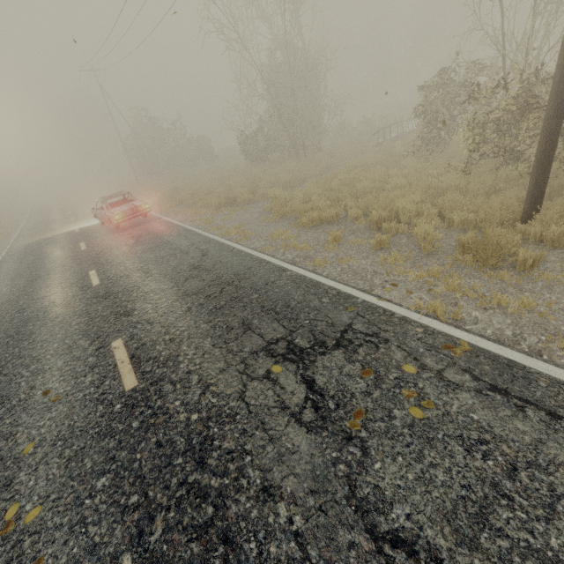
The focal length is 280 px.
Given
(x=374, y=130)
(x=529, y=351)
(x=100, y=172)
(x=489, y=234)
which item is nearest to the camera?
(x=529, y=351)

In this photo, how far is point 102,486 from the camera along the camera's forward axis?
2855mm

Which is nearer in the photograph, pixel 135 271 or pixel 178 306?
pixel 178 306

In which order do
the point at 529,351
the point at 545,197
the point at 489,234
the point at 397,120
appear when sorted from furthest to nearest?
the point at 397,120 → the point at 545,197 → the point at 489,234 → the point at 529,351

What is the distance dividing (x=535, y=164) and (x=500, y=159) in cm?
359

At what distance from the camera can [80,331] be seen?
18.6ft

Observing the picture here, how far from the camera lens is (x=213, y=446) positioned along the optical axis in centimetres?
295

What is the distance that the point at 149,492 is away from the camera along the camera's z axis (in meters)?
2.69

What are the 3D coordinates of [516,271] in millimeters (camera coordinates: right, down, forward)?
(3871, -167, 4648)

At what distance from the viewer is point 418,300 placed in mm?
4570

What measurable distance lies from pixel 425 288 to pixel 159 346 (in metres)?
4.59

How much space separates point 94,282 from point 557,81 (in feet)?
36.2

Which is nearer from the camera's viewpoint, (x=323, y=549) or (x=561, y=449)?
(x=323, y=549)

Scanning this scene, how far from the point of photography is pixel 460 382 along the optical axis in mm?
3021

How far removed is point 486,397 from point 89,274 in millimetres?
9880

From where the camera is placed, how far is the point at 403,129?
21578 millimetres

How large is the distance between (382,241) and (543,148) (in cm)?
326

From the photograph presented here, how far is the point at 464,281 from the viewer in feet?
15.6

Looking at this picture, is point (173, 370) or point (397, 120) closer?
point (173, 370)

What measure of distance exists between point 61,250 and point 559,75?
16.2 m

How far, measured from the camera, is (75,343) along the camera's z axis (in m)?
5.35
